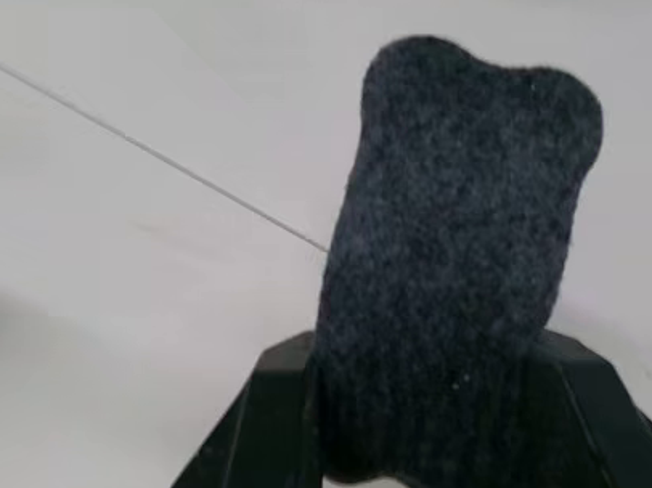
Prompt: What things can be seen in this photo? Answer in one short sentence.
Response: A dark, fuzzy felt-like object is held between black gripper fingers, above a pale surface with a thin line across it.

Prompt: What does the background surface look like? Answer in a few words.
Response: A plain, whitish surface

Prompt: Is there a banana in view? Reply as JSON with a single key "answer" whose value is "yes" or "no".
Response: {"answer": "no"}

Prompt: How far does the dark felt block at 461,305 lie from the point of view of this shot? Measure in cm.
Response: 8.1 cm

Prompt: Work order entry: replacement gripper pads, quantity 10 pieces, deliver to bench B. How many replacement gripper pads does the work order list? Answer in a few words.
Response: 10 pieces

